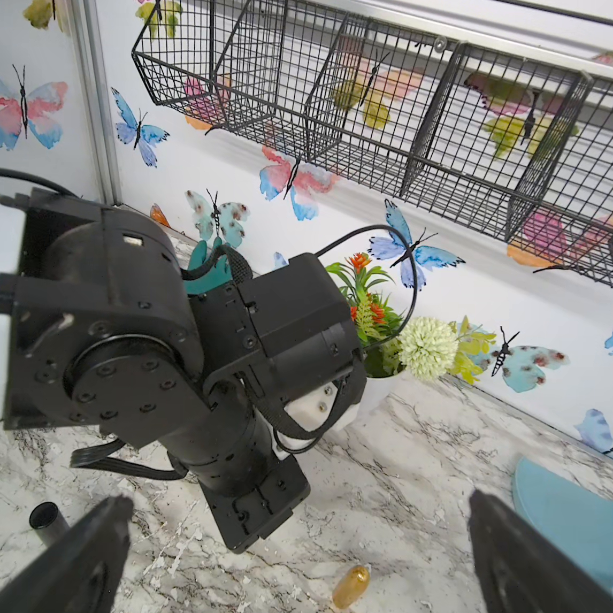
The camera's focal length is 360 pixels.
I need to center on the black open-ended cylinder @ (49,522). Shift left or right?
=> left
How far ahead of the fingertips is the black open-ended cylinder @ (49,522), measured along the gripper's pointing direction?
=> 0.116 meters
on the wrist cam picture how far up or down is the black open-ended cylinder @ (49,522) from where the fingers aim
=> down by 0.170 meters
